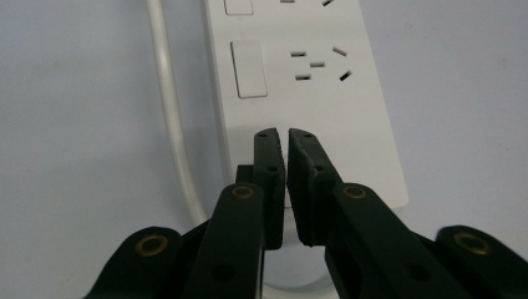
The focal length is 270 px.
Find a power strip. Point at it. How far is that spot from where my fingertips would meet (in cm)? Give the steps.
Where the fingertips would meet: pixel (288, 154), depth ≈ 11.2 cm
Power strip: pixel (295, 80), depth ≈ 13.2 cm
Forward = object depth - fingertip depth = 13.2 - 11.2 = 2.0 cm
Right of the fingertips ≈ 0.6 cm
Down from the fingertips ≈ -3.6 cm
Total distance = √(forward² + right² + down²) = √(2.0² + 0.6² + (-3.6)²) = 4.2 cm
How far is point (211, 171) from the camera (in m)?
0.140
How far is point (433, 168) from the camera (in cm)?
16.5
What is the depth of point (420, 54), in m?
0.181
